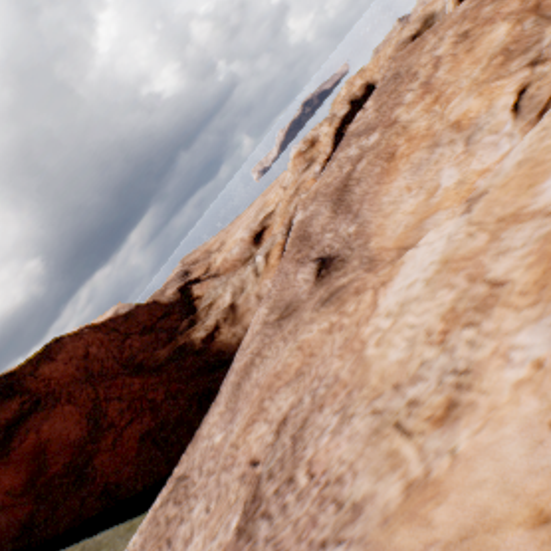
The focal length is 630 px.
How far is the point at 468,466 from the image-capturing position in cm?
600

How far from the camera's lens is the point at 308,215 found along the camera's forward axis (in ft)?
67.1

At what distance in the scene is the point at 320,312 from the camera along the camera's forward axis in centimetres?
1384

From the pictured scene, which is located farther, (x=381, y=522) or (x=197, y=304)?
(x=197, y=304)

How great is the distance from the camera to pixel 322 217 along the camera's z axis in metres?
19.5

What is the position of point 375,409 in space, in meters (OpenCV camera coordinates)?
(1.06, 1.48, 8.06)

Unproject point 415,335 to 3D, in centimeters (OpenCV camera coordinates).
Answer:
(162, 67, 849)

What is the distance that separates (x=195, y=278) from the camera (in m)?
42.1

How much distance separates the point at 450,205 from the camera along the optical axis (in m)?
14.3

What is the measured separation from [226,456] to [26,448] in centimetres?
1733

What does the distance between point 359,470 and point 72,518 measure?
20350 millimetres

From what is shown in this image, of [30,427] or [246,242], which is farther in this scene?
[246,242]

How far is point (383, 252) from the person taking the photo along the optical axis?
1522 centimetres

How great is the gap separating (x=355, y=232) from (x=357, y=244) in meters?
0.60

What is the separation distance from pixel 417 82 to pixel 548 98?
28.6 ft

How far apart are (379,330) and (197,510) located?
14.0ft

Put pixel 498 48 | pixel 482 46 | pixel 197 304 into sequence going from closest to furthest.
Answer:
pixel 498 48 < pixel 482 46 < pixel 197 304

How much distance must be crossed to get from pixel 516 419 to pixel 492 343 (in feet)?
3.72

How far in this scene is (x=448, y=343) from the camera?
7725 millimetres

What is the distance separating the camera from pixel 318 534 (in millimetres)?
6944

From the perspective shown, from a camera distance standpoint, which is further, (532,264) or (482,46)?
(482,46)

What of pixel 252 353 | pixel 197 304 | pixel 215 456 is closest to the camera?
pixel 215 456

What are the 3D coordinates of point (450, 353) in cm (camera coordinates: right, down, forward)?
(180, 77, 756)
